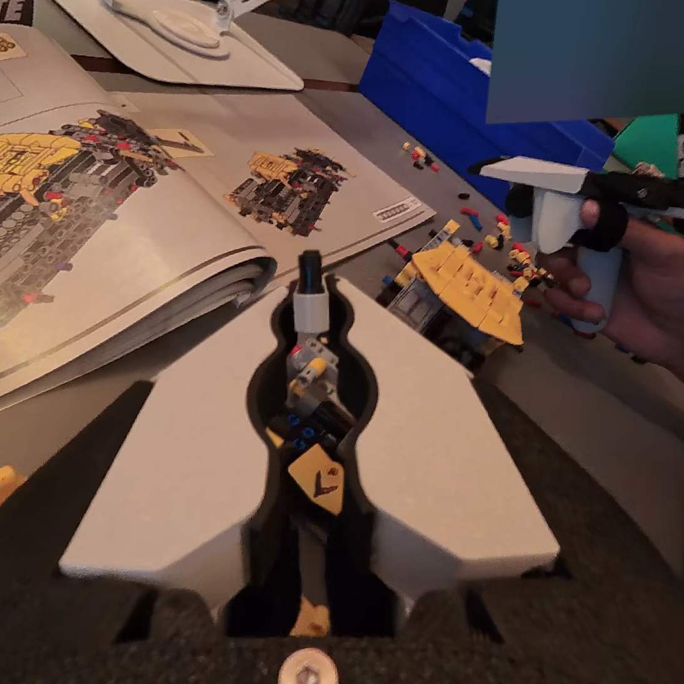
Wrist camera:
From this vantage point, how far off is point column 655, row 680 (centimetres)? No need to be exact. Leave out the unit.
6
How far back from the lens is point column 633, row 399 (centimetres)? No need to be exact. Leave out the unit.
43
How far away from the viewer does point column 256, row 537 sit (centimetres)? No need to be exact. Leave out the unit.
7
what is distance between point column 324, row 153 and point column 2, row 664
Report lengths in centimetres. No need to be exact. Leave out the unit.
44
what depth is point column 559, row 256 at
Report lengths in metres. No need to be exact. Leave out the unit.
0.40
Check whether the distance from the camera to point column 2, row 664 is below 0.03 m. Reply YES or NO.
NO
